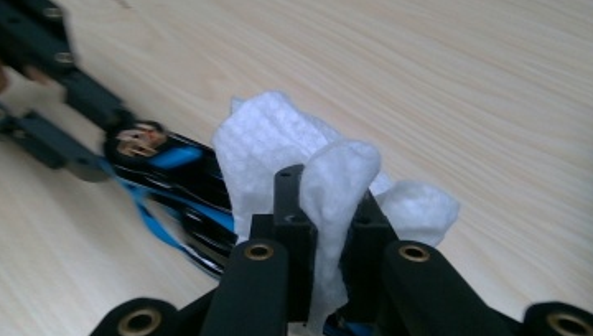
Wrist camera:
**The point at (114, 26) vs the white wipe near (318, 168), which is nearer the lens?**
the white wipe near (318, 168)

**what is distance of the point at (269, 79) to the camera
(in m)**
0.260 metres

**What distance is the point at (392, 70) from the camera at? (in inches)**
10.6 inches

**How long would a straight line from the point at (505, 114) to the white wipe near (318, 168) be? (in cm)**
20.8 centimetres

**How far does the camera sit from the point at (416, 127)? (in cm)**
23.4 centimetres

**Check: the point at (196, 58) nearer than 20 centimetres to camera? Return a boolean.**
false

